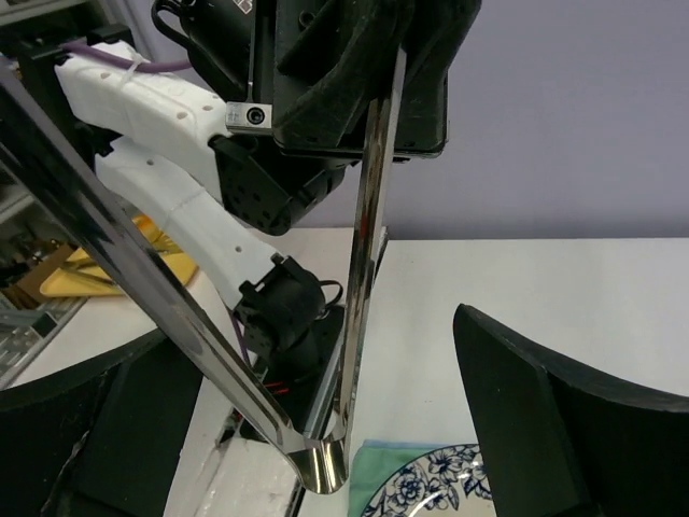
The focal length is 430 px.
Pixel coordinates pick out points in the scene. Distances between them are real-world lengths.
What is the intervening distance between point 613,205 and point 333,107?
23.34 inches

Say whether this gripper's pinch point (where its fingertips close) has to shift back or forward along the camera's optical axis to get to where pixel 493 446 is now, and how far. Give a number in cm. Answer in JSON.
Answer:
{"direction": "back", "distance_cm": 3.9}

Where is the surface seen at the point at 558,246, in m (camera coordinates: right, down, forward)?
(0.293, -0.021, 0.586)

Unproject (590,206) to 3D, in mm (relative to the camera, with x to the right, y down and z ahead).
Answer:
(336, -76, 582)

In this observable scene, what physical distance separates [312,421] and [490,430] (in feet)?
1.204

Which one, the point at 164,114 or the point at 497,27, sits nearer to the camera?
the point at 164,114

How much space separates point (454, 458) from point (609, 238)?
418 millimetres

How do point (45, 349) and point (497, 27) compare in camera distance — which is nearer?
point (497, 27)

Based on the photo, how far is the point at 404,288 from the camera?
1.924 ft

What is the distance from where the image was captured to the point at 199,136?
0.309m

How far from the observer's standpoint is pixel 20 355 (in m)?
0.668

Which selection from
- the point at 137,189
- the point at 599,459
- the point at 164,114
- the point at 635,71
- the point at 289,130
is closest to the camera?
the point at 599,459

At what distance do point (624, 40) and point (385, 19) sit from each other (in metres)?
0.516

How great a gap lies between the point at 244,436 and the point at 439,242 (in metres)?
0.384

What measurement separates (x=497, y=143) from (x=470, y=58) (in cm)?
11.6

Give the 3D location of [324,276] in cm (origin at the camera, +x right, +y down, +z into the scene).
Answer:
(-3.3, 2.2, 63.3)

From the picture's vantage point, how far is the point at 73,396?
7.6cm

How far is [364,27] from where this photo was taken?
7.8cm

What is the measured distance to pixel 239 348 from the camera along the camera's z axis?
1.851 ft

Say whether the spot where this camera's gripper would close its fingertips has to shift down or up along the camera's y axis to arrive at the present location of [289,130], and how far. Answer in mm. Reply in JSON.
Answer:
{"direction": "up", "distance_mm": 58}

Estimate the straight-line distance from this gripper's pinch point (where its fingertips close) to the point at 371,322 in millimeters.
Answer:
405

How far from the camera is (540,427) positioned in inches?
3.27

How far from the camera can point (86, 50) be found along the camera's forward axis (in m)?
0.348

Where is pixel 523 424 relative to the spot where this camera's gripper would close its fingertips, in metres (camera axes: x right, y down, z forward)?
(0.043, 0.016, -0.058)

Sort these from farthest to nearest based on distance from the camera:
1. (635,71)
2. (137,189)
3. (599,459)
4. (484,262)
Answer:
(484,262) > (635,71) > (137,189) > (599,459)

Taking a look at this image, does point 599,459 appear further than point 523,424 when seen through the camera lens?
No

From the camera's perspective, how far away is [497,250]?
0.605m
